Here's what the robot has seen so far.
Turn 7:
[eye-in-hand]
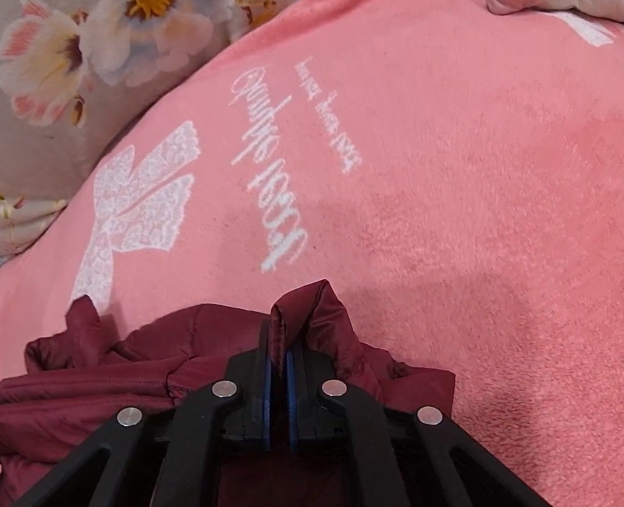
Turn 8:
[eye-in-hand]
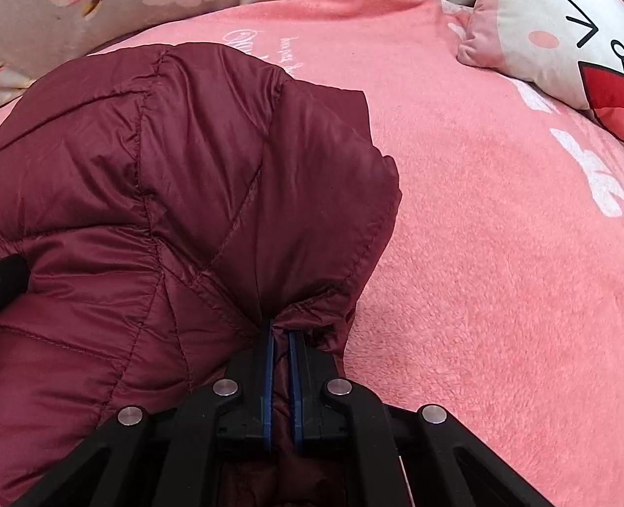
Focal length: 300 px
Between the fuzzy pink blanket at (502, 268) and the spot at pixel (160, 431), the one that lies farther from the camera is the fuzzy pink blanket at (502, 268).
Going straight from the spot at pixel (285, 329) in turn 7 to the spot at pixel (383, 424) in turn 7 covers 5.1 centimeters.
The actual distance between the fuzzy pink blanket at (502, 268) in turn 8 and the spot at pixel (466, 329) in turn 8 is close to 4.6 centimeters.
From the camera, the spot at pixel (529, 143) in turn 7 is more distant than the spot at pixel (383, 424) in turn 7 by 6.7 centimeters.
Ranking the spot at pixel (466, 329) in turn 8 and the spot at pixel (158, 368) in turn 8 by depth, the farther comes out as the spot at pixel (466, 329) in turn 8.
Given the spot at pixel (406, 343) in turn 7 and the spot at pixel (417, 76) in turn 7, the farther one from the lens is the spot at pixel (417, 76) in turn 7.
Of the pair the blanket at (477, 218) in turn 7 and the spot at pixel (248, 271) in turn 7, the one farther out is the spot at pixel (248, 271) in turn 7.
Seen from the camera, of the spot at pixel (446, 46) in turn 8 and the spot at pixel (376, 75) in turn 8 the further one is the spot at pixel (446, 46) in turn 8.
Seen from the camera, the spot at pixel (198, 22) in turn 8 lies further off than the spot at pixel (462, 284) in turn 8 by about 22.5 centimeters.
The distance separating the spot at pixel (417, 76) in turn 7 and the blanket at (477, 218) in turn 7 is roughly 13.8 centimeters.
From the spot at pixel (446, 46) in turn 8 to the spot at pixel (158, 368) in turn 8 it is 49.2 centimeters.
